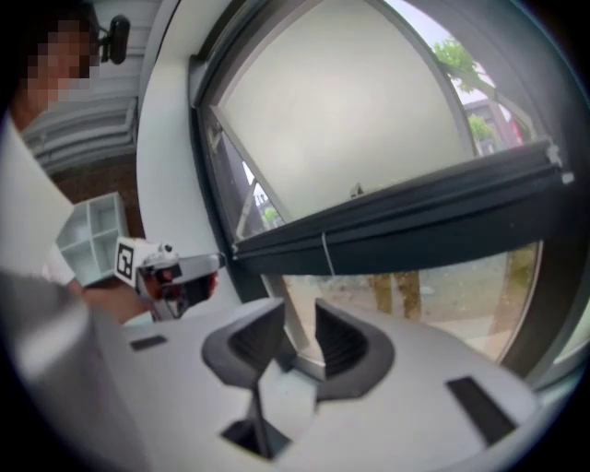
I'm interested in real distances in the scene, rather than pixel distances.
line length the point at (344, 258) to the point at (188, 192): 61.3cm
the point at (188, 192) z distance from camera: 47.1cm
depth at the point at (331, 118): 38.6cm
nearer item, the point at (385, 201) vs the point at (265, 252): the point at (385, 201)
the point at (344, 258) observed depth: 23.5cm
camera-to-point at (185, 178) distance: 46.9cm
